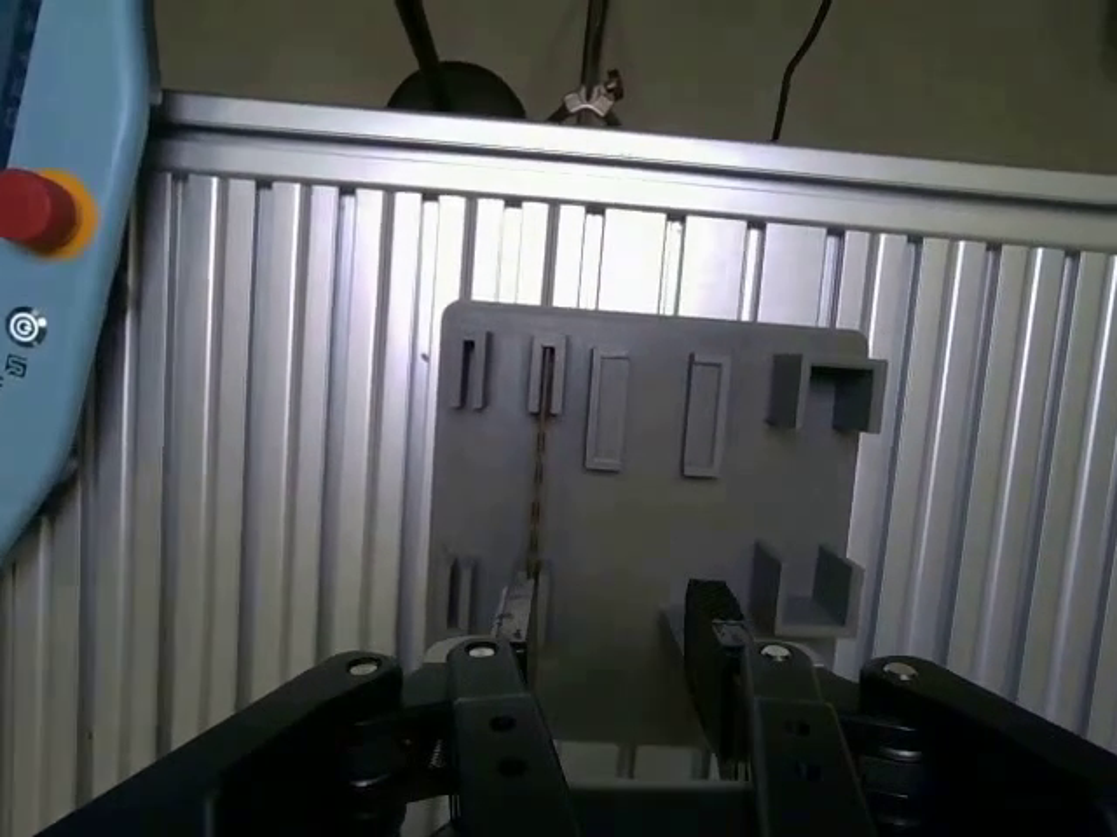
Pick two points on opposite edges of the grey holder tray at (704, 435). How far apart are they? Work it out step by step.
Physical size ≈ 21.3 cm
Edge pixels: (635, 740), (666, 317)
Size in pixels = sqrt((666 - 635)^2 + (740 - 317)^2) = 424 px
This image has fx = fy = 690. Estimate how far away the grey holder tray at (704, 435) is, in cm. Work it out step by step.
Depth = focal length * physical size / size in pixels = 690 * 21.3 / 424 = 34.7 cm
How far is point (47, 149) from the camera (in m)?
0.283
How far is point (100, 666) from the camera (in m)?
0.346
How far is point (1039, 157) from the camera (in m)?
1.112
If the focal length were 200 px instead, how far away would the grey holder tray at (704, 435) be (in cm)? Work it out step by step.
Depth = focal length * physical size / size in pixels = 200 * 21.3 / 424 = 10.0 cm
